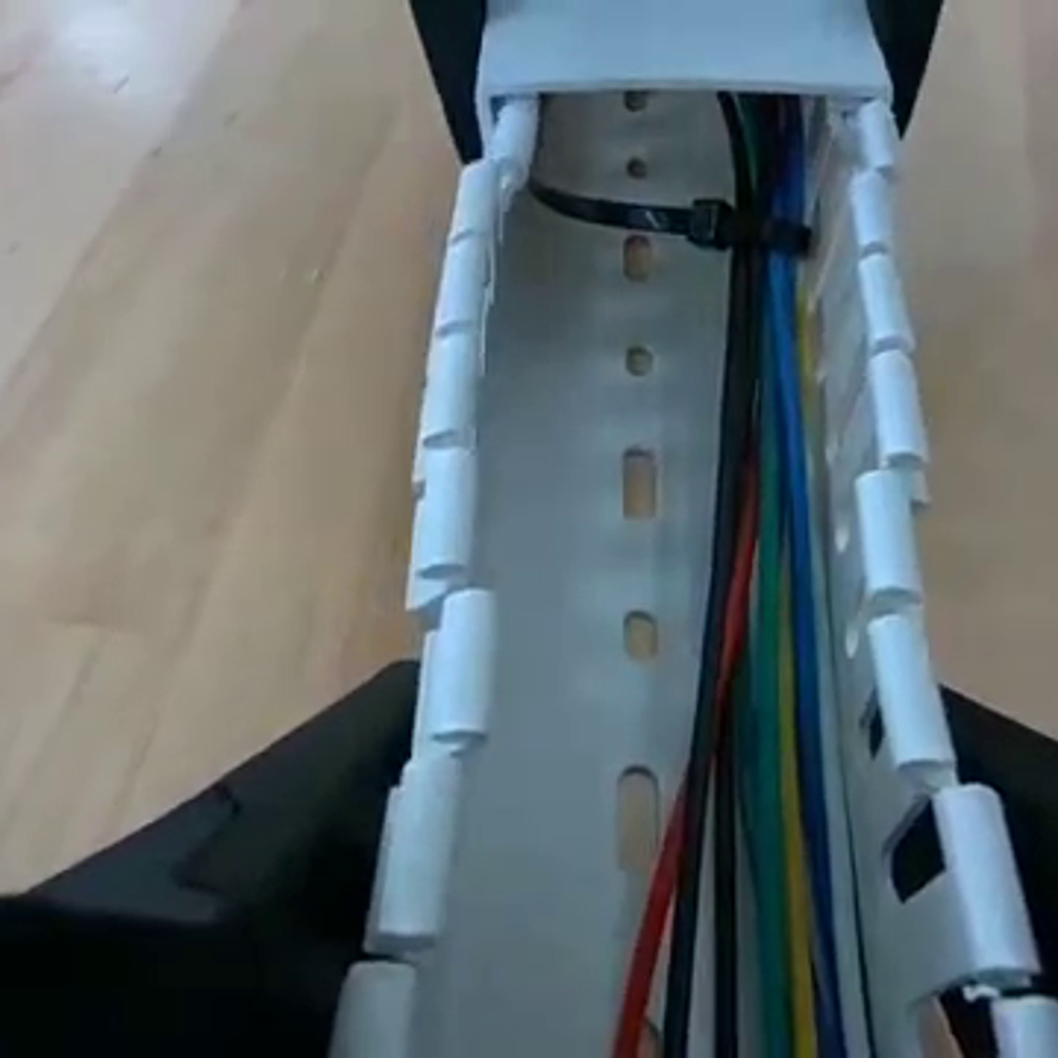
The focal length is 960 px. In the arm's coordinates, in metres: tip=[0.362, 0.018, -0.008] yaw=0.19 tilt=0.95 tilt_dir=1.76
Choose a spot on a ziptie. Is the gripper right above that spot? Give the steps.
Ziptie: pixel (639, 216)
Spot straight below the gripper: (642, 739)
Gap right in the image: about 0.002 m
Gap up in the image: about 0.081 m
Image right, in the arm's axes = (cos(yaw), sin(yaw)) = (cos(0.19), sin(0.19)) = (0.982, 0.189)
Image up, in the arm's axes = (-sin(yaw), cos(yaw)) = (-0.189, 0.982)
Move = gap right * image right + gap up * image up = 0.002 * (0.982, 0.189) + 0.081 * (-0.189, 0.982) = (-0.013, 0.080) m
Goal = tip + move = (0.362, 0.018) + (-0.013, 0.080) = (0.349, 0.098) m
Length of the move = sqrt((-0.013)^2 + 0.080^2) = 0.081 m
Lined up (within 0.02 m)? 0.081 >= 0.02, so no
